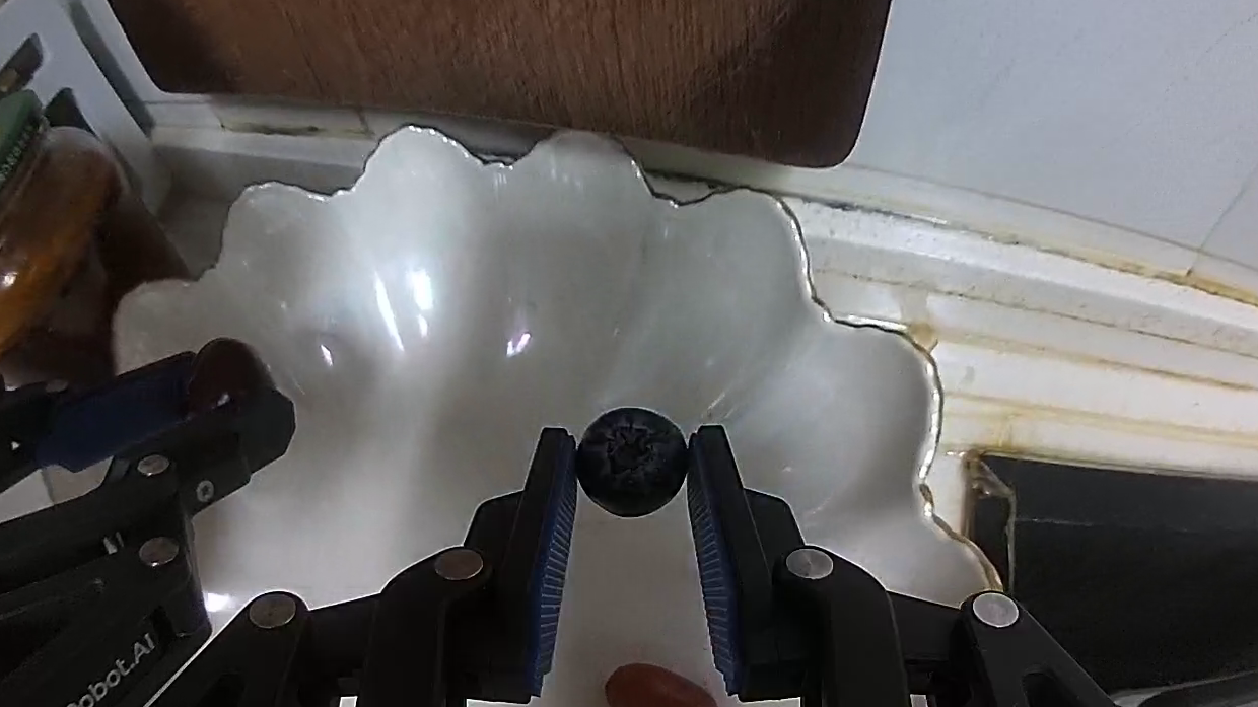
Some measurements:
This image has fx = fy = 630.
**Judging by the image, how wide do you think the blueberry at (630,455) is?**
~21 mm

**Which is further into the scene, the bowl at (444,308) or the blueberry at (630,455)?**
the bowl

